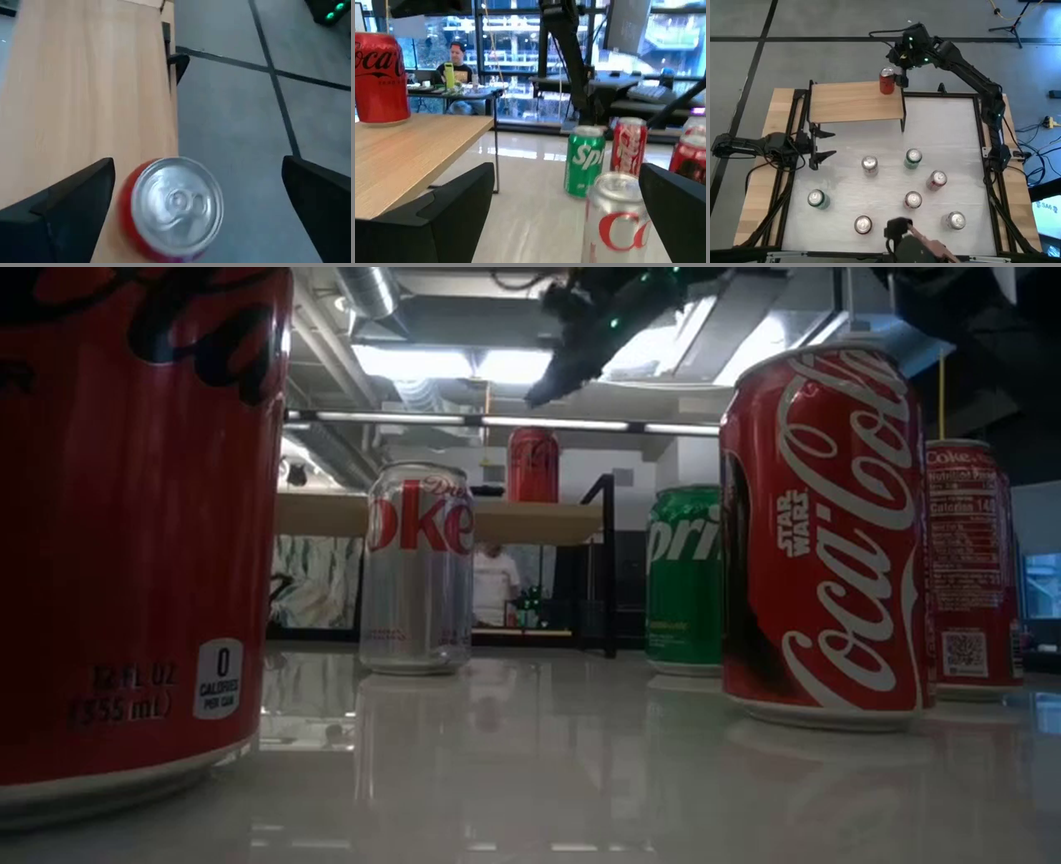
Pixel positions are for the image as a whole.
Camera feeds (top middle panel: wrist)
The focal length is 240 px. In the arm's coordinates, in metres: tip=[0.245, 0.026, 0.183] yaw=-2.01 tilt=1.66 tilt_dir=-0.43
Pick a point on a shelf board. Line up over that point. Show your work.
Shelf board: pixel (382, 160)
Spot straight below the gripper: (553, 248)
Gap right in the image ≈ -0.151 m
Gap up in the image ≈ 0.099 m
Image right, in the arm's axes = (cos(yaw), sin(yaw)) = (cos(-2.01), sin(-2.01)) = (-0.425, -0.905)
Image up, in the arm's axes = (-sin(yaw), cos(yaw)) = (0.905, -0.425)
Move = gap right × image right + gap up × image up = -0.151 × (-0.425, -0.905) + 0.099 × (0.905, -0.425) = (0.154, 0.095) m
New position = tip + move = (0.245, 0.026) + (0.154, 0.095) = (0.399, 0.121) m
Length of the move = √(0.154² + 0.095²) = 0.181 m
Already lined up (within 0.02 m)? 0.181 ≥ 0.02, so no
